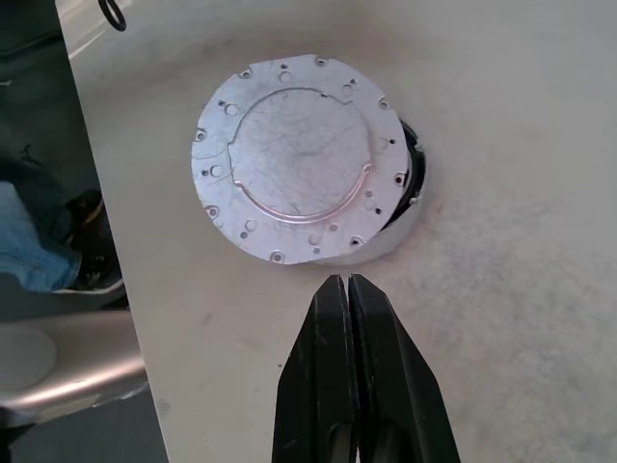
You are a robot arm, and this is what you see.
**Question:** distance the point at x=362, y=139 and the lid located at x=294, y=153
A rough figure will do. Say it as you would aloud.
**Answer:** three centimetres

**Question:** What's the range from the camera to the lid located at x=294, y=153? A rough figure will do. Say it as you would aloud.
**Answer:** sixteen centimetres

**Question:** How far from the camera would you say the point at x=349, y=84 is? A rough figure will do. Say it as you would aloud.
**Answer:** seventeen centimetres

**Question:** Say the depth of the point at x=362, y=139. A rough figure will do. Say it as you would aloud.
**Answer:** sixteen centimetres

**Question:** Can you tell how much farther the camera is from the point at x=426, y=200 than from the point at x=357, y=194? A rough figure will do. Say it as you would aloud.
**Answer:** five centimetres

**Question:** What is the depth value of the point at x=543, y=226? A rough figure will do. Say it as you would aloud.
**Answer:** nineteen centimetres

